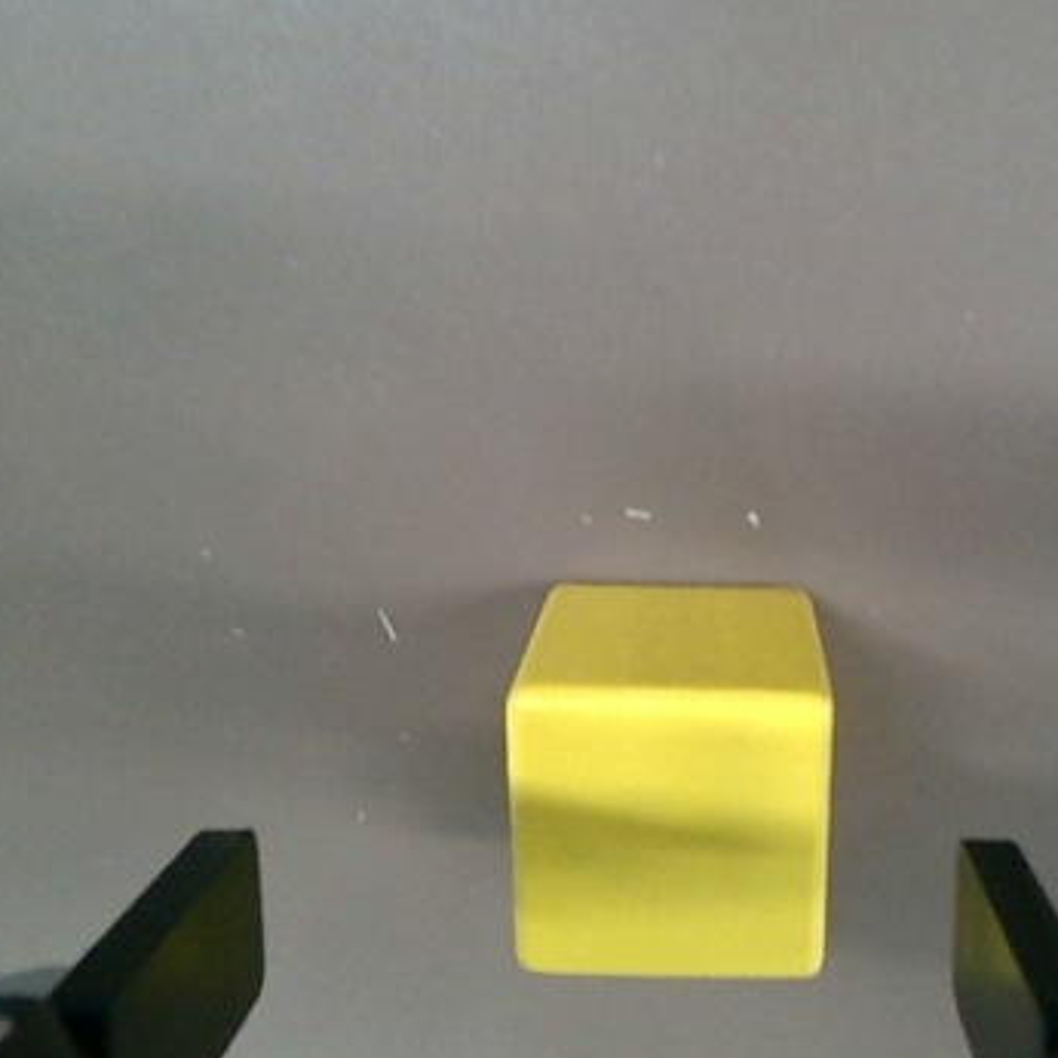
**In the real world, how wide is the yellow block at (x=663, y=780)? Tell me briefly.**
The yellow block at (x=663, y=780) has a width of 5.0 centimeters.

**The yellow block at (x=663, y=780) — depth? Tell me briefly.**
Looking through the camera, the yellow block at (x=663, y=780) is about 17.9 centimeters away.

**How far away from the viewer does the table at (x=691, y=96) sit? Tell me briefly.**
Looking through the camera, the table at (x=691, y=96) is about 20.5 centimeters away.

